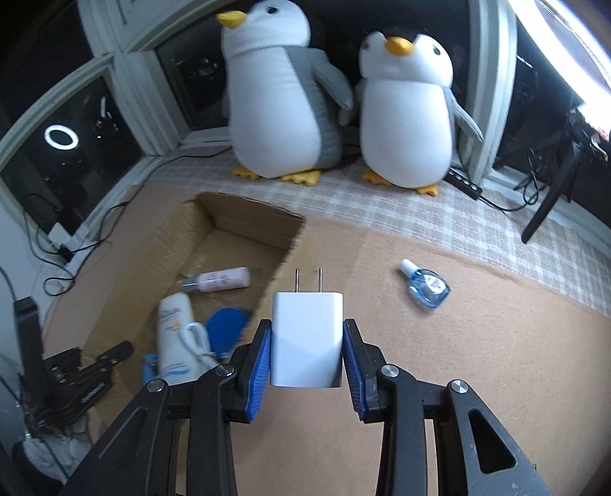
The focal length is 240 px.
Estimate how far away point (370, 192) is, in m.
0.296
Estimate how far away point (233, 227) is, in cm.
27.8
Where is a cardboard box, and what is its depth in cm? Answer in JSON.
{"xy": [215, 231], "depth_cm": 29.3}
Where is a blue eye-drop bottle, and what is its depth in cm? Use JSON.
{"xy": [429, 288], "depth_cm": 19.2}
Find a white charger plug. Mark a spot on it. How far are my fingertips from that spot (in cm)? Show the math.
Where the fingertips would meet: at (308, 329), depth ≈ 12.9 cm
White charger plug: at (306, 321), depth ≈ 10.7 cm
Forward = object depth − fingertip depth = 10.7 − 12.9 = -2.2 cm
Right of the fingertips ≈ -0.1 cm
Down from the fingertips ≈ -1.1 cm
Total distance = √(forward² + right² + down²) = √((-2.2)² + (-0.1)² + (-1.1)²) = 2.5 cm
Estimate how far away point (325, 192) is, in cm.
31.0
